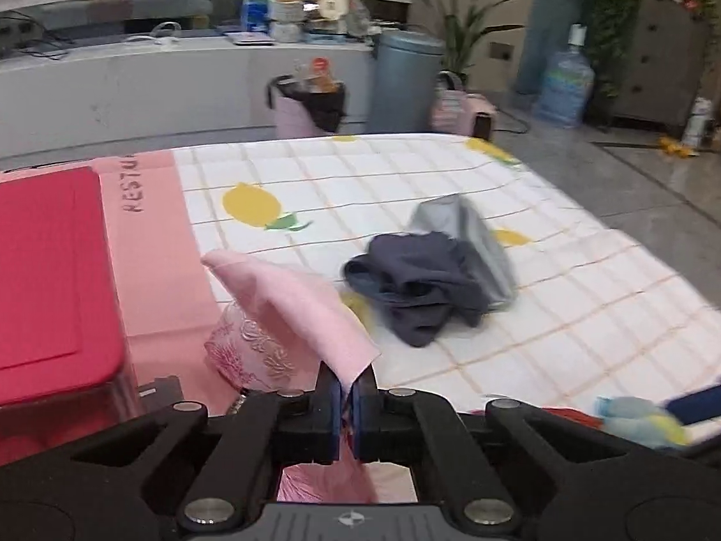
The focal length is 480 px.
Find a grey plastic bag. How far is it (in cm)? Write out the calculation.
Position in the image: (449, 214)
Opposite edges: (424, 201), (517, 289)
Span in the image = √((517 − 424)² + (289 − 201)²) = 128 px
Actual span ≈ 9.5 cm
Depth = focal length × actual span ÷ span in the image = 480 × 9.5 ÷ 128 = 35.6 cm
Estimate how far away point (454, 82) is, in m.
1.792
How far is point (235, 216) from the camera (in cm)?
37.0
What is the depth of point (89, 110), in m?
1.330
